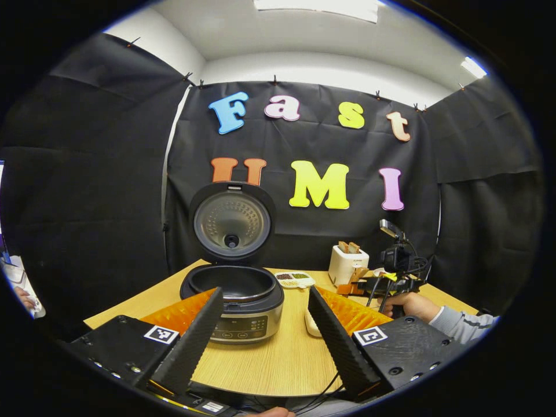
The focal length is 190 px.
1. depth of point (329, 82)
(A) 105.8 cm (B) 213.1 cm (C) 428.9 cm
(A) 105.8 cm
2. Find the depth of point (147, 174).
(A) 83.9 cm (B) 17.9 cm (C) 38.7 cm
(A) 83.9 cm
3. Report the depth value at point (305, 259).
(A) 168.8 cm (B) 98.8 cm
(B) 98.8 cm
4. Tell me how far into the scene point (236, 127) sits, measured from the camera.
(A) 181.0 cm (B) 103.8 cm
(B) 103.8 cm
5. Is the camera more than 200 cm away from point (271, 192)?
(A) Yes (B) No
(B) No
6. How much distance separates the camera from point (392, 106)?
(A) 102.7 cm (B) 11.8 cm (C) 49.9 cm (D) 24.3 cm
(A) 102.7 cm
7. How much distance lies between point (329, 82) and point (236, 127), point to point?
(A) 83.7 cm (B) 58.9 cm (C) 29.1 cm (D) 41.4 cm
(A) 83.7 cm
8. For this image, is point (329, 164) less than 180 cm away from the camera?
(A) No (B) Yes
(B) Yes
